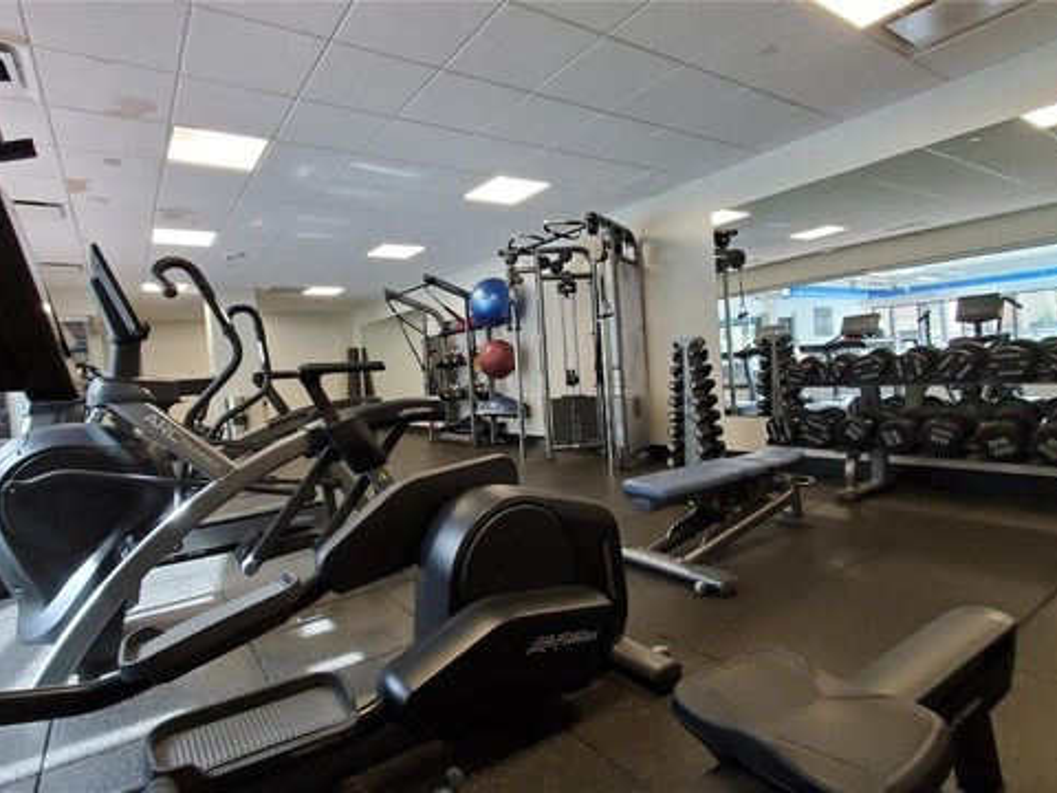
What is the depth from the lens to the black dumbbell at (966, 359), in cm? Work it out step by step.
Opposite edges: (939, 362), (988, 362)
True size across the view ≈ 30.4 cm
Size in the image = 988 - 939 = 49 px
Focal length ≈ 580 px
Depth = focal length × true size / size in the image = 580 × 30.4 / 49 = 359.8 cm
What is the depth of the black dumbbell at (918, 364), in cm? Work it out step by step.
Opposite edges: (894, 364), (940, 364)
True size across the view ≈ 29.9 cm
Size in the image = 940 - 894 = 46 px
Depth = focal length × true size / size in the image = 580 × 29.9 / 46 = 377.0 cm
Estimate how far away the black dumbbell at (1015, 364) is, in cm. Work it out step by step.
Opposite edges: (987, 361), (1041, 361)
True size across the view ≈ 30.9 cm
Size in the image = 1041 - 987 = 54 px
Depth = focal length × true size / size in the image = 580 × 30.9 / 54 = 331.9 cm
